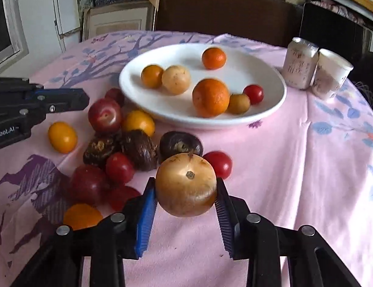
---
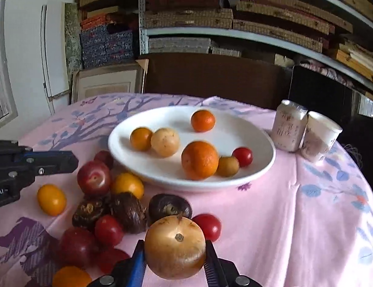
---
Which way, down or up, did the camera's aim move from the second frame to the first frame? down
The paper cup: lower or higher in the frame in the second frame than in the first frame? lower
